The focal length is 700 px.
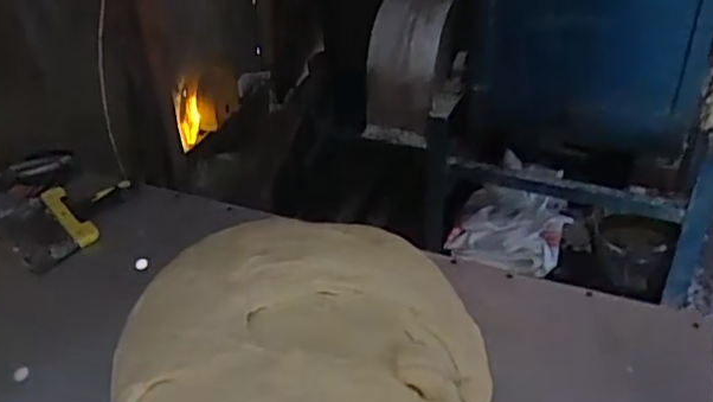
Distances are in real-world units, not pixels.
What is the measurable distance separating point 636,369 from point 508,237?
1308 millimetres

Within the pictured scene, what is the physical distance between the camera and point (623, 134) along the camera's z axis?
179.9 centimetres

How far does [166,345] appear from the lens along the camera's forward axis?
70.9cm

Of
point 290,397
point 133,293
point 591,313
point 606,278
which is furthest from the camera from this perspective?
point 606,278

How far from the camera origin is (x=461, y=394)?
69.9 cm

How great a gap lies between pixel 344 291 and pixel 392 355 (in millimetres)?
114

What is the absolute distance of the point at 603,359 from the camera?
84.7cm

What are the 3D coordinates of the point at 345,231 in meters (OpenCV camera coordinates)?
(-0.015, 0.038, 0.866)

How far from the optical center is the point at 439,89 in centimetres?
198.1

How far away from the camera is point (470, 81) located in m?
1.992

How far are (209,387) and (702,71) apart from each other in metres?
1.599

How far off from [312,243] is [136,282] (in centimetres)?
34.7

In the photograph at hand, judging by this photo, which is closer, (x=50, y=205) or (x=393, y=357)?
(x=393, y=357)

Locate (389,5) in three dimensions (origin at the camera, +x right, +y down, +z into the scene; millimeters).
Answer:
(83, -517, 1880)

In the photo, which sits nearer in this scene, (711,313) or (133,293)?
(133,293)

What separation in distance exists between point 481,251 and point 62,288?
1388 mm

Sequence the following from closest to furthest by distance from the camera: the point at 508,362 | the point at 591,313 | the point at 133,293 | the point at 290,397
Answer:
the point at 290,397
the point at 508,362
the point at 591,313
the point at 133,293

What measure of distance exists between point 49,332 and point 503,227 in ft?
4.827

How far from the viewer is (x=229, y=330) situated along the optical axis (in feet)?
2.278

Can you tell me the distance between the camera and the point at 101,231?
1.066m

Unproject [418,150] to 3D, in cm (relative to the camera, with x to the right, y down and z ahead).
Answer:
(17.7, -14.8, 208.6)

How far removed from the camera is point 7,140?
152.2 centimetres

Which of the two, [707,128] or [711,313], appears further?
[711,313]
